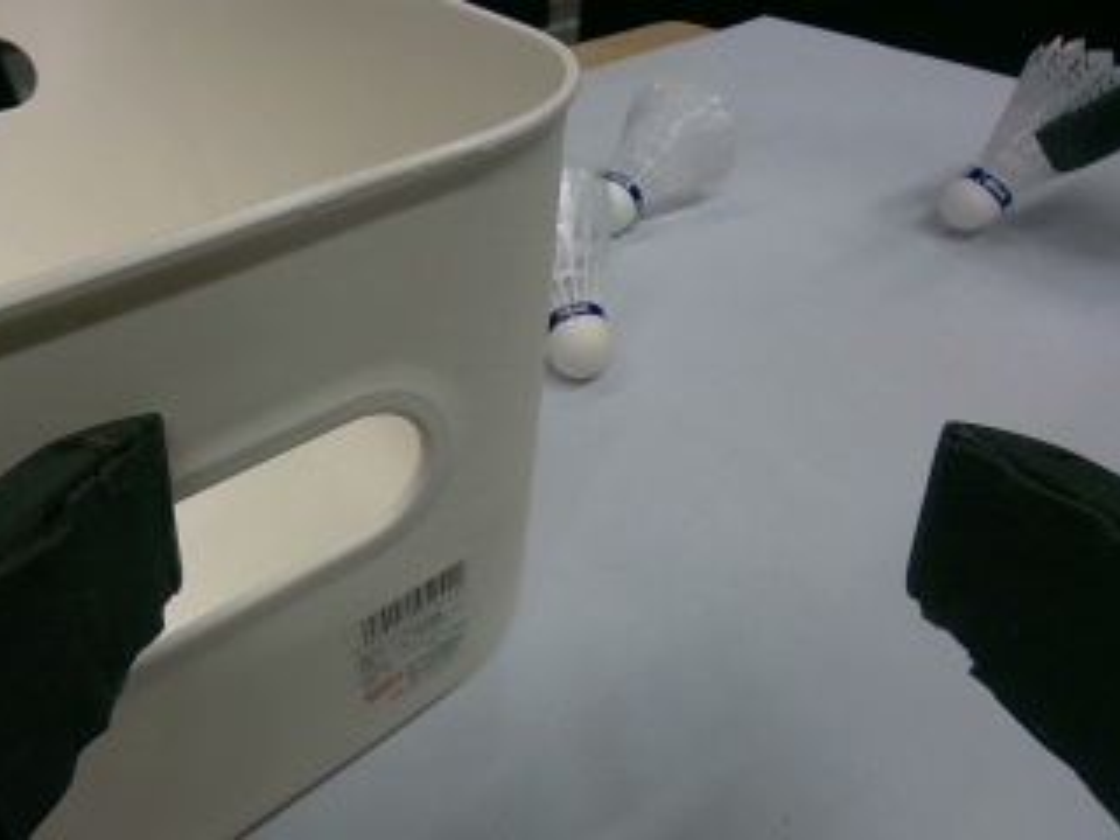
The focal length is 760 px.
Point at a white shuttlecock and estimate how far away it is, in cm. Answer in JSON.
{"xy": [677, 148], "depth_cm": 36.9}
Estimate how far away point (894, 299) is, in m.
0.333
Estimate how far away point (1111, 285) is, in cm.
34.1
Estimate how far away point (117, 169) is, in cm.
29.8
